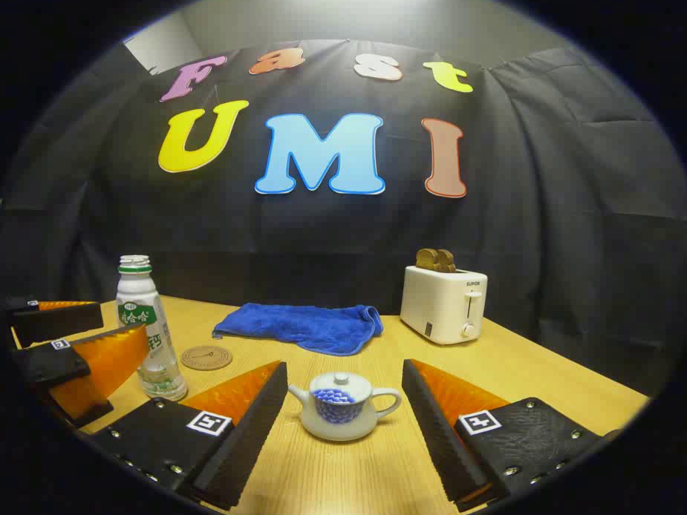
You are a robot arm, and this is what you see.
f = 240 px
distance camera the spot at pixel (x=307, y=156)
1: 0.173 m
2: 0.990 m
3: 0.310 m
4: 0.554 m
4
Checking: how far is the spot at pixel (x=531, y=320) from my camera right now?
1: 0.813 m
2: 0.525 m
2
what is distance of the spot at pixel (x=492, y=216) to the camera
1: 1.204 m
2: 0.328 m
3: 0.628 m
3
how far away is the spot at pixel (x=398, y=323) from the camera in this shot
1: 1.933 m
2: 0.503 m
3: 0.986 m
2
Let me check the distance from the spot at pixel (x=264, y=152) to the spot at pixel (x=492, y=216).
1: 1.327 m
2: 0.697 m
2
Where along the depth axis is the spot at pixel (x=160, y=192), counting from the camera?
1: 0.321 m
2: 0.530 m
3: 0.194 m
4: 0.118 m
2
Taking depth into account, what's the distance between the spot at pixel (x=160, y=192) and the spot at pixel (x=307, y=156)?
1: 0.045 m
2: 0.098 m
3: 0.213 m
4: 0.463 m
4
Compute the depth of the spot at pixel (x=515, y=128) in camera coordinates.
1: 1.140 m
2: 0.525 m
3: 5.380 m
4: 2.476 m
2
